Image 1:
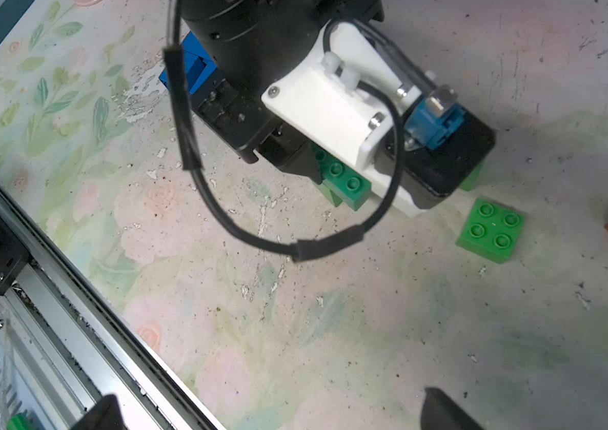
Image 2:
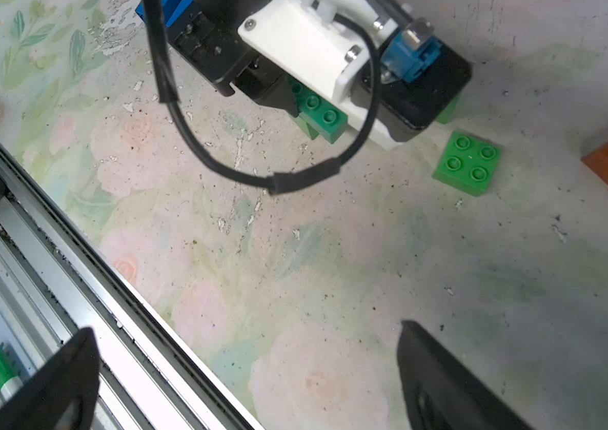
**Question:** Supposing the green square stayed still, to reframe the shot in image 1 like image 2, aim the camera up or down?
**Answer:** down

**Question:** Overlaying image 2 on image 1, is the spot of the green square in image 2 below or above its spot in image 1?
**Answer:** above

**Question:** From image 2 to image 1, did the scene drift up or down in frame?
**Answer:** down

